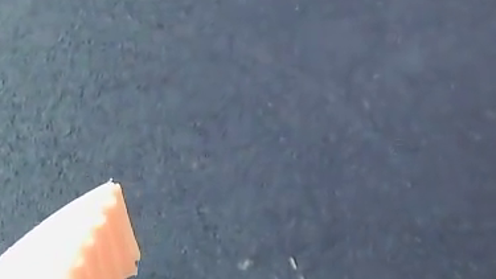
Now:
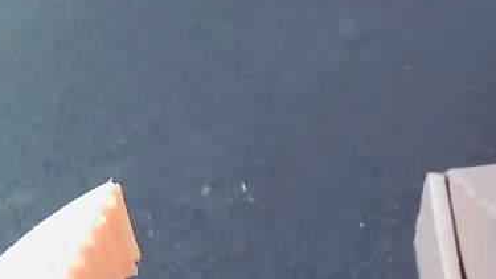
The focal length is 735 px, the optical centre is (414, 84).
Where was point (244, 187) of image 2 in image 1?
[292, 263]
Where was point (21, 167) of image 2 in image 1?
[14, 219]
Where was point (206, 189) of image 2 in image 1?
[246, 263]
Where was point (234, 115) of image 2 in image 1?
[279, 168]
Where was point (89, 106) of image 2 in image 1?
[95, 146]
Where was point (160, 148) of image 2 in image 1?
[186, 207]
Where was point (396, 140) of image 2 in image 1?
[478, 207]
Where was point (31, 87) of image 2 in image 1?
[23, 117]
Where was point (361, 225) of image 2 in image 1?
out of view
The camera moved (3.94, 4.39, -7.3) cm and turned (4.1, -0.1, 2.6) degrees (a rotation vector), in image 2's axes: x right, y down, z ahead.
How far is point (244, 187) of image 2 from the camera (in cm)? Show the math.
In image 1: (292, 263)
Lens distortion: too large to triangulate
Estimated depth ≈ 35.4 cm
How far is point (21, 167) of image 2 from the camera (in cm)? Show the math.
In image 1: (14, 219)
Lens distortion: too large to triangulate
Estimated depth ≈ 34.7 cm
